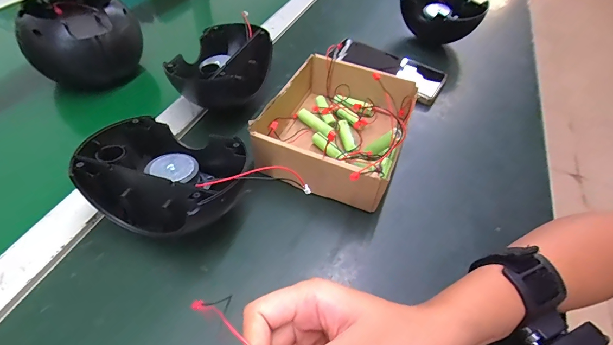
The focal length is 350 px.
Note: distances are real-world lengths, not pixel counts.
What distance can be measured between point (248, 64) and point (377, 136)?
0.178 meters

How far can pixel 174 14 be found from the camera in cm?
102.2

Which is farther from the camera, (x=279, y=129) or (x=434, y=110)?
(x=434, y=110)

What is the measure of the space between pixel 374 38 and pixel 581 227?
0.537m

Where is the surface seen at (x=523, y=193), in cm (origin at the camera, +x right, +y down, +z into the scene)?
(23.8, 2.3, 38.0)

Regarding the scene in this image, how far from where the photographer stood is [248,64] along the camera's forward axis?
0.412m

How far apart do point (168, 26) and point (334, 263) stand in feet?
3.207

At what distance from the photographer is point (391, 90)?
40.7cm

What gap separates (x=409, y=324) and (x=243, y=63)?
0.333 meters

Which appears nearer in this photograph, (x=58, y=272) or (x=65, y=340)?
(x=65, y=340)

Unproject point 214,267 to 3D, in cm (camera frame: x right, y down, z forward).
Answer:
(-8.0, 8.1, 29.7)

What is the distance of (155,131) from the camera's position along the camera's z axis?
315 mm

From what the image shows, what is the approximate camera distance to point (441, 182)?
379mm

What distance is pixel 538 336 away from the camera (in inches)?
9.03

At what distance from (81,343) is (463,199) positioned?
0.361 m

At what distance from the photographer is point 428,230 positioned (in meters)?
0.335

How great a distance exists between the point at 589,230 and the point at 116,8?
53.4 centimetres

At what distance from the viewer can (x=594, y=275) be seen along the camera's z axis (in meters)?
0.266

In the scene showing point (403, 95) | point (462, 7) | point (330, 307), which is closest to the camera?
point (330, 307)

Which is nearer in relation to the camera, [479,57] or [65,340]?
[65,340]

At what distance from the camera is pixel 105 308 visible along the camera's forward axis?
0.876 ft

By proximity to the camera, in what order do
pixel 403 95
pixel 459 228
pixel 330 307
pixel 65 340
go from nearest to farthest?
pixel 330 307 < pixel 65 340 < pixel 459 228 < pixel 403 95

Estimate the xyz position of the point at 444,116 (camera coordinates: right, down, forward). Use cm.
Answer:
(18.1, -7.4, 45.3)
